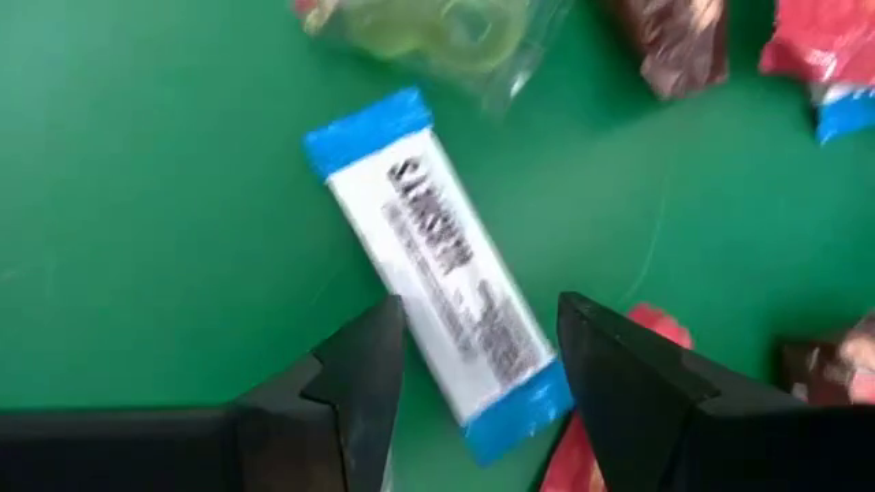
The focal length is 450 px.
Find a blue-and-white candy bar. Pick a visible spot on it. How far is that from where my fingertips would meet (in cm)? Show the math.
Where the fingertips would meet: at (477, 320), depth ~ 10.9 cm
Blue-and-white candy bar: at (438, 267), depth ~ 11.2 cm
Forward = object depth - fingertip depth = 11.2 - 10.9 = 0.3 cm
Right of the fingertips ~ -1.0 cm
Down from the fingertips ~ -1.3 cm
Straight-line distance = sqrt(forward**2 + right**2 + down**2) = sqrt(0.3**2 + (-1.0)**2 + (-1.3)**2) = 1.7 cm
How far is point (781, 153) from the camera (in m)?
0.141
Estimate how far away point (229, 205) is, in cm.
11.4
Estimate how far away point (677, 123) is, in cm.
13.6
